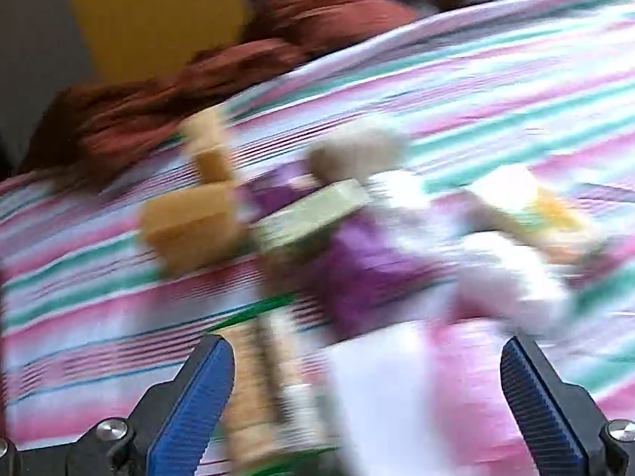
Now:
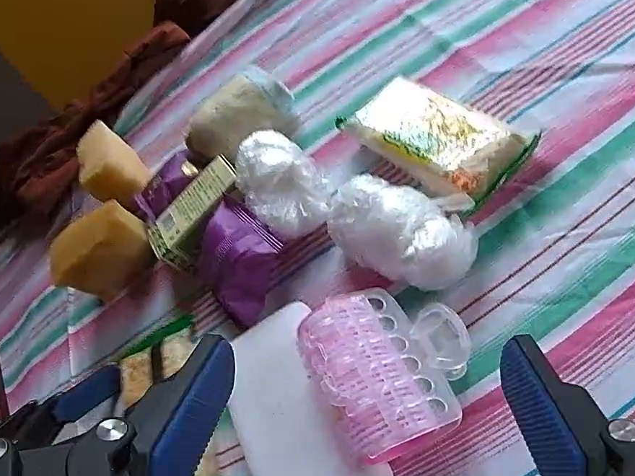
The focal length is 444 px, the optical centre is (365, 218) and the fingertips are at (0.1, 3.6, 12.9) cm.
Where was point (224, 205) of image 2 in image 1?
[348, 223]
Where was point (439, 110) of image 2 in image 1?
[547, 199]
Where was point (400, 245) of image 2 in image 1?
[516, 293]
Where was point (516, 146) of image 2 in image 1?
[598, 242]
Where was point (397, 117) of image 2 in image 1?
[513, 195]
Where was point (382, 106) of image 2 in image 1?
[494, 183]
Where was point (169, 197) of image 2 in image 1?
[285, 199]
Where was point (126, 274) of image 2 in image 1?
[209, 256]
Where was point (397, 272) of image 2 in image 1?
[509, 313]
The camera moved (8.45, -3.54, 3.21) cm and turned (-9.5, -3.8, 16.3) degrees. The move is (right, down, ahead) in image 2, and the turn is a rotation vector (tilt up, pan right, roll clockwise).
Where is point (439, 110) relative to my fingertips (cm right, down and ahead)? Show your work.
Same point in image 1: (547, 199)
Lens distortion: too large to triangulate
Depth ≈ 23.0 cm
Right of the camera ≈ 3.9 cm
Down from the camera ≈ -5.8 cm
From the fingertips = (right, down, depth) - fingertips = (3.9, -5.8, 23.0) - (0.1, 3.6, 12.9) = (3.8, -9.4, 10.1) cm
Between the fingers? no
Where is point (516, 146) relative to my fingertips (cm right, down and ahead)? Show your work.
Same point in image 1: (598, 242)
Lens distortion: too large to triangulate
Depth ≈ 20.5 cm
Right of the camera ≈ 7.3 cm
Down from the camera ≈ -3.5 cm
From the fingertips = (right, down, depth) - fingertips = (7.3, -3.5, 20.5) - (0.1, 3.6, 12.9) = (7.2, -7.1, 7.6) cm
Between the fingers? no
